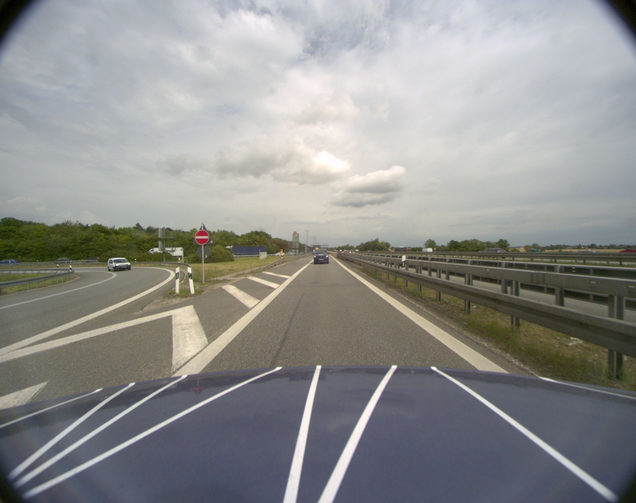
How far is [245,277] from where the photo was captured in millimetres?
14613

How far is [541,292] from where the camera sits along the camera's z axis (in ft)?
10.4

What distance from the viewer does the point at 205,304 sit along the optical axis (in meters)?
7.44

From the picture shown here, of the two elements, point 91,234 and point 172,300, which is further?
point 91,234

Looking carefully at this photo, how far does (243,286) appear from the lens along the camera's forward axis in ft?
36.3

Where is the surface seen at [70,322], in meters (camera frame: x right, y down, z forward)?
(-6.69, 1.83, 6.00)

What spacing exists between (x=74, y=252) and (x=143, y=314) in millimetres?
87577

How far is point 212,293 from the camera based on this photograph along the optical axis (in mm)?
9409

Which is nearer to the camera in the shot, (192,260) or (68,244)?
(192,260)

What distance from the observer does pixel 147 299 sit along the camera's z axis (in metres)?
8.67

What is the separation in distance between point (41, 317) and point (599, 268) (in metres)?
27.6

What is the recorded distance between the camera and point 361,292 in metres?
8.62

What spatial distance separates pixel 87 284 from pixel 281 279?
607 inches

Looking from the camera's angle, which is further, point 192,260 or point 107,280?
point 192,260

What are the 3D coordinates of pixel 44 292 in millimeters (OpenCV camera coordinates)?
(-16383, 2280, 13310)

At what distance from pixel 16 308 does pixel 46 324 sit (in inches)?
194

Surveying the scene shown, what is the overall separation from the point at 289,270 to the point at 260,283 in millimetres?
8049

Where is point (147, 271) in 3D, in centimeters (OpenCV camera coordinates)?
(-2022, 207, 2634)

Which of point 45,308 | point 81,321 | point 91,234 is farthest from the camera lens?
point 91,234

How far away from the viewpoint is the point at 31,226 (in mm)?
72369

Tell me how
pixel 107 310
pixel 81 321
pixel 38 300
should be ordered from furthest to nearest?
pixel 38 300, pixel 107 310, pixel 81 321

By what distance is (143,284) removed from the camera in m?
14.0

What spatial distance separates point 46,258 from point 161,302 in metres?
88.7
